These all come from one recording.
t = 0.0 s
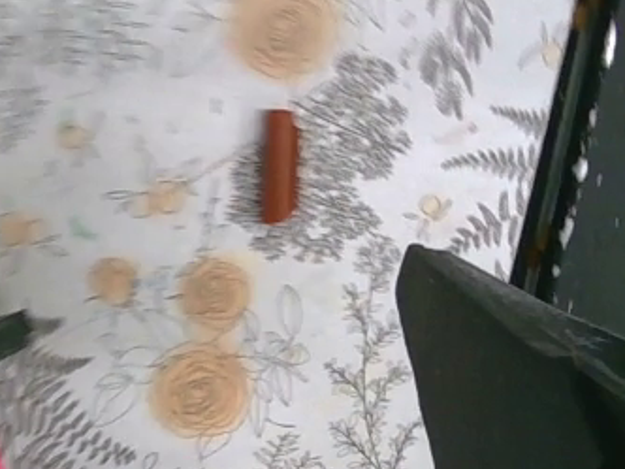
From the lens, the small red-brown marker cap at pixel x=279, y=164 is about 0.303 meters away.
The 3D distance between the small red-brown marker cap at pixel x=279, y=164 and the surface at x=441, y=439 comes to 0.180 meters.
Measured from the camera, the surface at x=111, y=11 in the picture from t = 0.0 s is 0.284 meters away.
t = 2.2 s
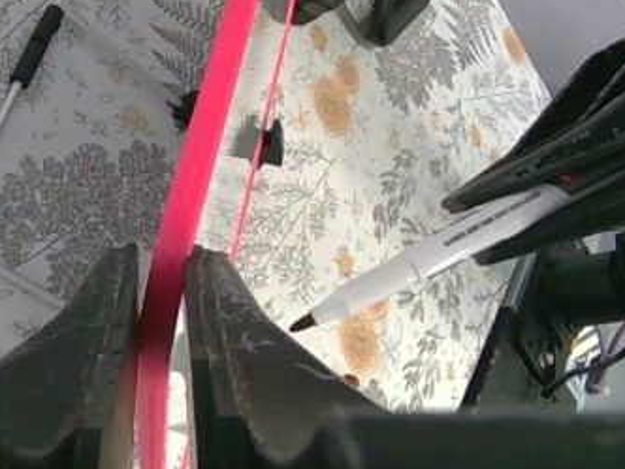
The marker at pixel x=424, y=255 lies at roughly 0.218 meters from the camera.
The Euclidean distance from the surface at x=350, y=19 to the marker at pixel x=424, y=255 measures 0.470 meters.
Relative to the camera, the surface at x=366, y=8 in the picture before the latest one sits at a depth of 0.302 meters.
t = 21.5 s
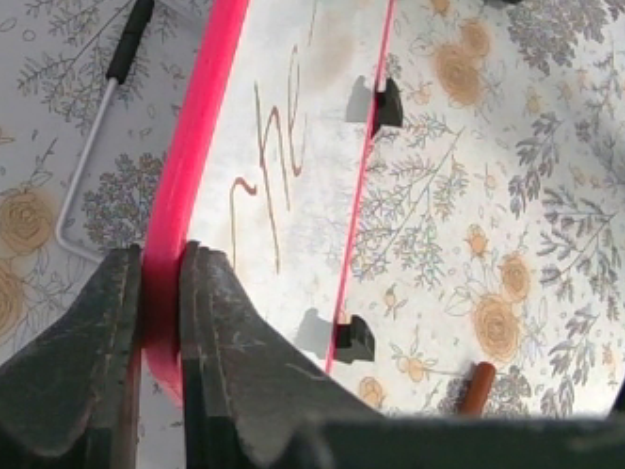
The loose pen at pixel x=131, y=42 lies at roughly 0.403 meters from the camera.
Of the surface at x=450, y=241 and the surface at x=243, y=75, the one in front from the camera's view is the surface at x=243, y=75.
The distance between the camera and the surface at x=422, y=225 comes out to 0.516 meters.
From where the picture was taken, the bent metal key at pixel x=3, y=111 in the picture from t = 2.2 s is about 0.377 meters away.
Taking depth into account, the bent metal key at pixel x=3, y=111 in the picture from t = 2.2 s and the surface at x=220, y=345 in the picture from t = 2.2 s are 0.323 meters apart.
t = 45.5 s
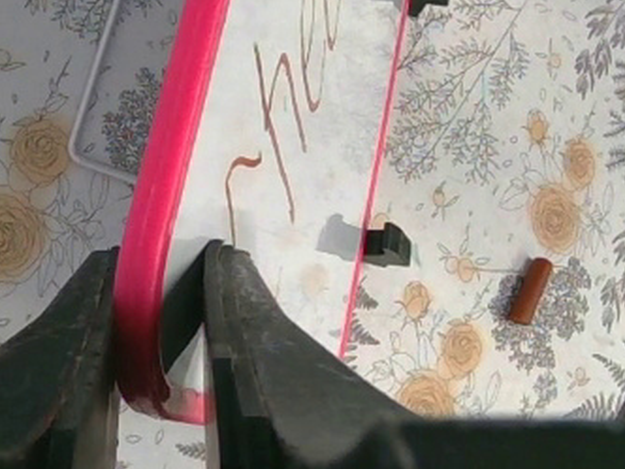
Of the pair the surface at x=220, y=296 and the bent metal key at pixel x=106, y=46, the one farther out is the bent metal key at pixel x=106, y=46.
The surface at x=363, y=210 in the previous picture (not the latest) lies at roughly 0.487 meters from the camera.
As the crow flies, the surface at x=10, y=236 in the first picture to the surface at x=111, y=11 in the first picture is 0.093 meters.
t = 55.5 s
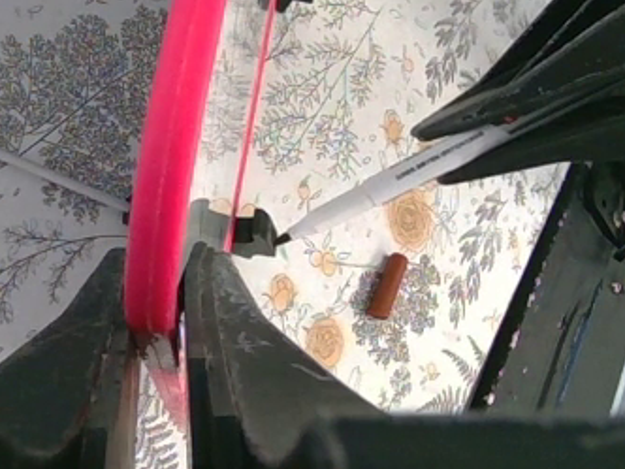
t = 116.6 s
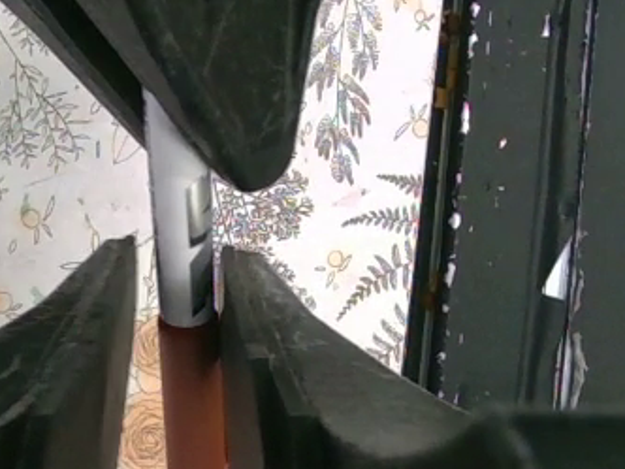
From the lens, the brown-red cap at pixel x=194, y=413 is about 0.148 meters away.
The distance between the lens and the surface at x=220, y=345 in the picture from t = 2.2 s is 0.095 meters.
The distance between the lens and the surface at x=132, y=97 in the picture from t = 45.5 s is 0.363 meters.
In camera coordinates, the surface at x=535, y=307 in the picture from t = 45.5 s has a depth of 0.481 meters.
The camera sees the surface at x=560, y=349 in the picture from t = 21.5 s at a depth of 0.571 meters.
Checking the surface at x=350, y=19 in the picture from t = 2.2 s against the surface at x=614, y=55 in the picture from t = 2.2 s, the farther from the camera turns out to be the surface at x=350, y=19 in the picture from t = 2.2 s.
